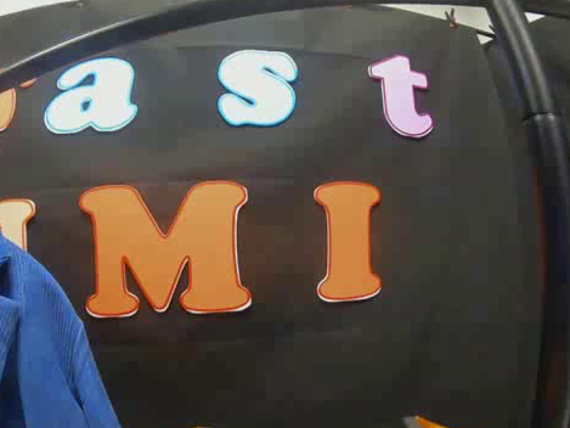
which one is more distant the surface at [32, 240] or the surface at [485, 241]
The surface at [485, 241].
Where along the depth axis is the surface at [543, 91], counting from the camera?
0.13 m.
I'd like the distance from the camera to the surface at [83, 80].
0.91 m.
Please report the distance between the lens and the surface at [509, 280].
1.02 m.
